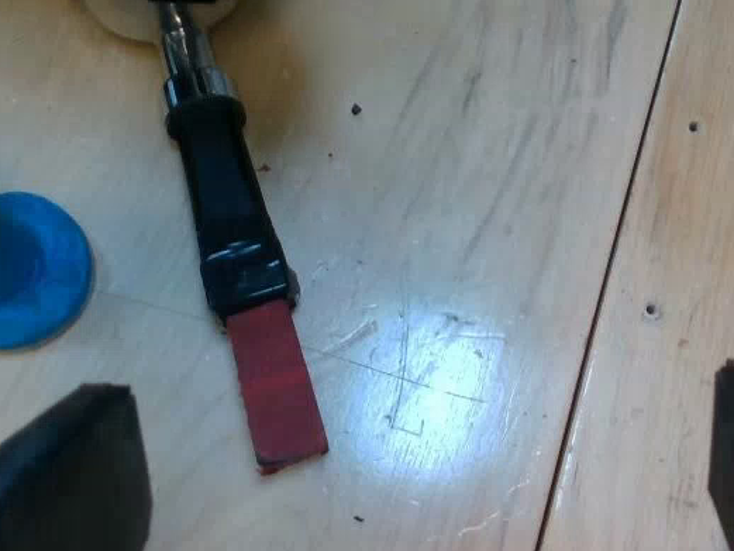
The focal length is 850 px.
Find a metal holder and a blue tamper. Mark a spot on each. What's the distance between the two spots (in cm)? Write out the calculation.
Metal holder: at (227, 212), depth ≈ 26.4 cm
Blue tamper: at (2, 268), depth ≈ 24.1 cm
Gap across the image ≈ 6.0 cm
Depth gap = 26.4 - 24.1 = 2.3 cm
Total distance = √(gap across the image² + depth gap²) = √(6.0² + 2.3²) = 6.4 cm
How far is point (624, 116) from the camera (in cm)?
30.8
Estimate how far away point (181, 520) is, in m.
0.261
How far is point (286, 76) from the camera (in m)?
0.304
